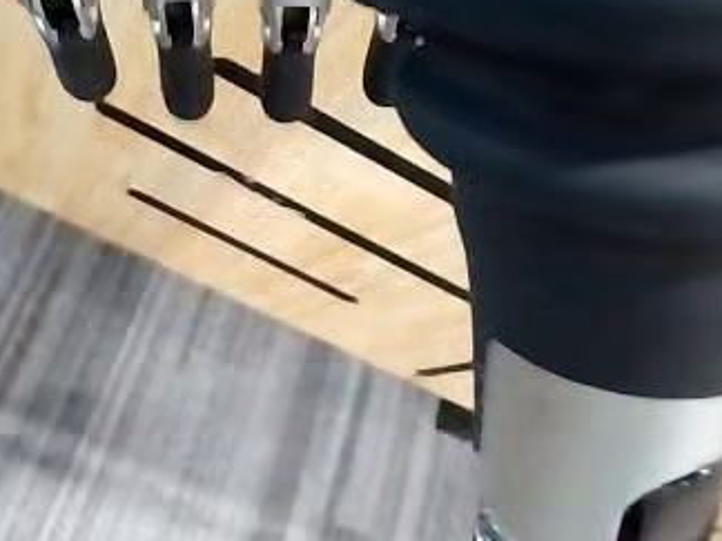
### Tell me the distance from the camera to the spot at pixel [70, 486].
Roughly 0.589 metres

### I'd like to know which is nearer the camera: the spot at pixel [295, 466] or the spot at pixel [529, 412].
The spot at pixel [529, 412]

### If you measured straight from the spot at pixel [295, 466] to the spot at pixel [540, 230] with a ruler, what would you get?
Roughly 0.691 metres

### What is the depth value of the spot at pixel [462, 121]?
Roughly 0.068 metres

